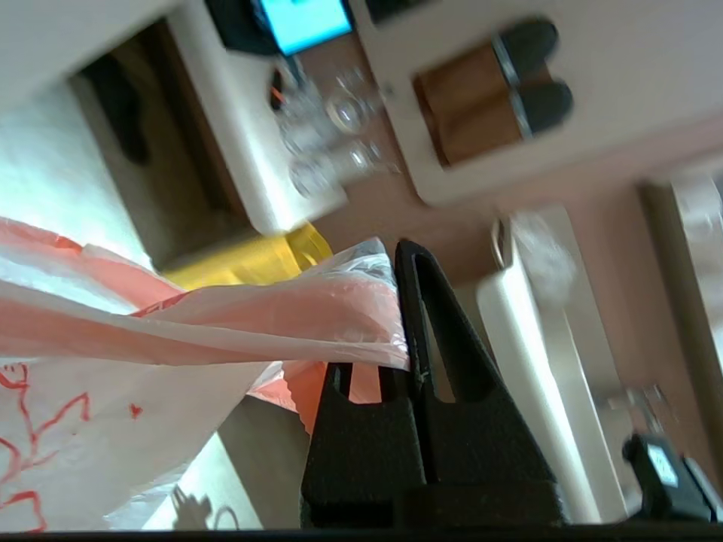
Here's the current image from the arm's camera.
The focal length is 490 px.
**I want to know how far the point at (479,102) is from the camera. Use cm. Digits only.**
109.5

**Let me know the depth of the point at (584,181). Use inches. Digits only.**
43.3

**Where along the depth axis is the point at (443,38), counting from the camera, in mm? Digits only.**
1082

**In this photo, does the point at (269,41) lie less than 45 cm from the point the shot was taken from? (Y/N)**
N

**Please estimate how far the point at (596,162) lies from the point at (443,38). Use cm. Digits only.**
42.8

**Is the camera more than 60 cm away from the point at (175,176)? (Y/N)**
Y

